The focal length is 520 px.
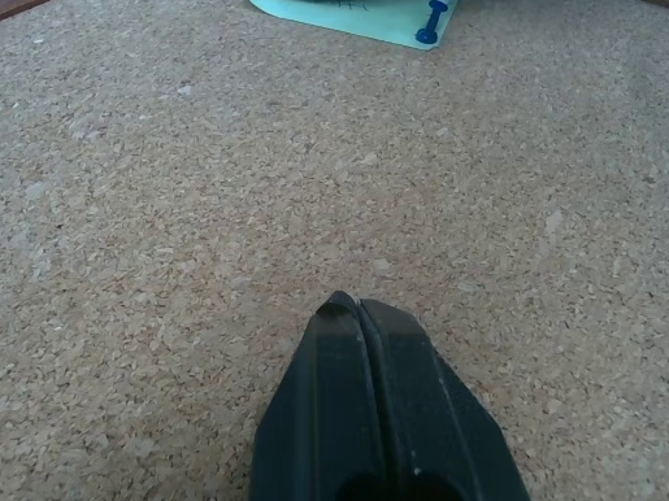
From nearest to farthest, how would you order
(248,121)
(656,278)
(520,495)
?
(520,495), (656,278), (248,121)

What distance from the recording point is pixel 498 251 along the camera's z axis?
0.124 metres

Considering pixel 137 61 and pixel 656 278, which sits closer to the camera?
pixel 656 278

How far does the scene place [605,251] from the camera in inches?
4.97

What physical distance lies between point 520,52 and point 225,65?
10.2cm

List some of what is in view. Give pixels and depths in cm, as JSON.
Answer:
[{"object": "blue pushpin", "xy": [431, 20], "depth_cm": 17.9}]

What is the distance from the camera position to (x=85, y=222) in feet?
0.394

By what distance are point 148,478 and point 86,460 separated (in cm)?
1.2

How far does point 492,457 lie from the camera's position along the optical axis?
2.47 inches

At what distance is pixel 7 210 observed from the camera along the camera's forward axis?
121mm

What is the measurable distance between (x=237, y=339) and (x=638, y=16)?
205 millimetres

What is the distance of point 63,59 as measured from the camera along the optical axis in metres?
0.163

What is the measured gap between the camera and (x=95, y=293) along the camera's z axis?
108mm

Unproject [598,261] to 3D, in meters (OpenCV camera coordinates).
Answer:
(0.063, 0.003, 0.124)

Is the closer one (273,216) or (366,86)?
(273,216)

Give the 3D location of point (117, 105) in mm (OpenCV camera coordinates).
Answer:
(-64, -43, 149)

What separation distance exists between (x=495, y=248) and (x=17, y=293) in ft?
0.356

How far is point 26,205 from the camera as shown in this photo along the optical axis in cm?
12.2
